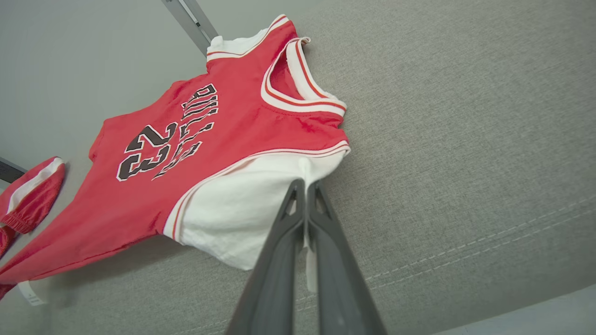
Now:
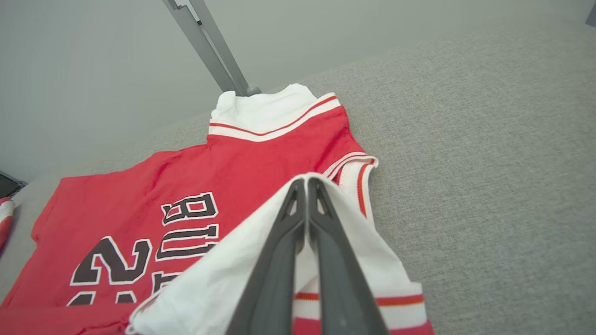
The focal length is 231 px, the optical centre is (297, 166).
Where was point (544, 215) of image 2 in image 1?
[398, 36]
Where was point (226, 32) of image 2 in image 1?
[211, 16]
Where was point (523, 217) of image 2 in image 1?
[387, 41]
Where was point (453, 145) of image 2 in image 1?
[356, 25]
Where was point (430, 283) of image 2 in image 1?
[336, 79]
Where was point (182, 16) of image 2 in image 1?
[175, 8]
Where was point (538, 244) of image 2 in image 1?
[392, 48]
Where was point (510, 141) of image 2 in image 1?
[388, 13]
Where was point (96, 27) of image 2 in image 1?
[107, 27]
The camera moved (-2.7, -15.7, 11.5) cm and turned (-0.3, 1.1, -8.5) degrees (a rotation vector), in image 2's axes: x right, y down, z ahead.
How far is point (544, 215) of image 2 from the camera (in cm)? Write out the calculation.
Same point in image 1: (398, 36)
Lens distortion: too large to triangulate
Estimated depth ~ 13.7 cm
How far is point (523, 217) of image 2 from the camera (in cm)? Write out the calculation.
Same point in image 1: (387, 41)
Lens distortion: too large to triangulate
Estimated depth ~ 14.0 cm
